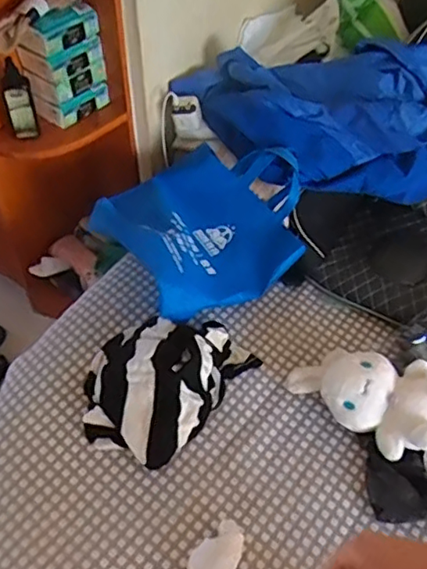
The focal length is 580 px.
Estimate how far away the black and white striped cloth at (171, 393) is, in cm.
114.1
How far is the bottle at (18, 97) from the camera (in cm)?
127.4
